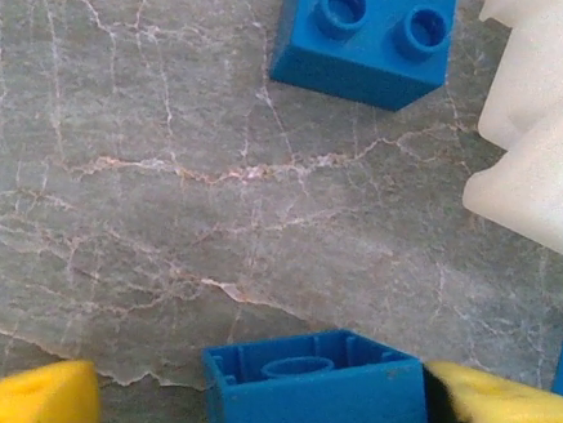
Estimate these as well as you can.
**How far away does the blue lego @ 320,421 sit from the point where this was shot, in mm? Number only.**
76

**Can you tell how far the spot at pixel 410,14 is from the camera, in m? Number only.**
0.094

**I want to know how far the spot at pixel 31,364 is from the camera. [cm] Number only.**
9.5

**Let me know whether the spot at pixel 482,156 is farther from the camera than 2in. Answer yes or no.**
yes

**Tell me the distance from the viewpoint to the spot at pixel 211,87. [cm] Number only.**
10.8

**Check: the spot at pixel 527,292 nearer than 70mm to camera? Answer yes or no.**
no

